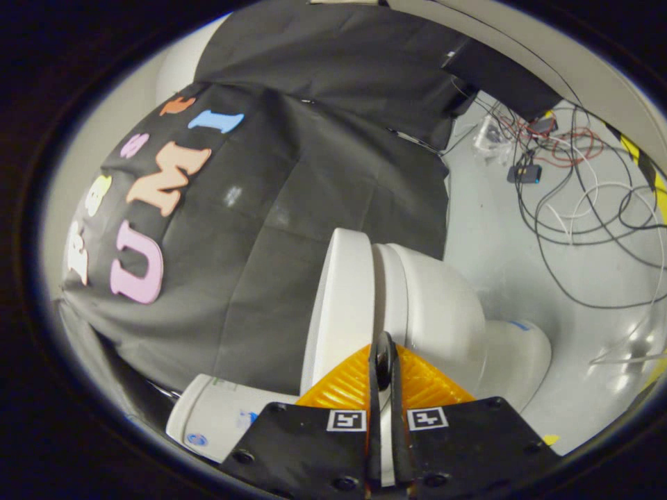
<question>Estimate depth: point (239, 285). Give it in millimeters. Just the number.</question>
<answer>681</answer>
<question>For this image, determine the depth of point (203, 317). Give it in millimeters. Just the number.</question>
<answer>632</answer>
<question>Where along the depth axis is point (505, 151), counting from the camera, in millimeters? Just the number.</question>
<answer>499</answer>
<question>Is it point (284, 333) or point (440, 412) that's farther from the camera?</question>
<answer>point (284, 333)</answer>
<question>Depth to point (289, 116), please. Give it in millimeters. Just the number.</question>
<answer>920</answer>
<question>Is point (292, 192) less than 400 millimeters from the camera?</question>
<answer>no</answer>
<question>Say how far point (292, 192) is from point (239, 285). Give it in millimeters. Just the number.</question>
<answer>413</answer>
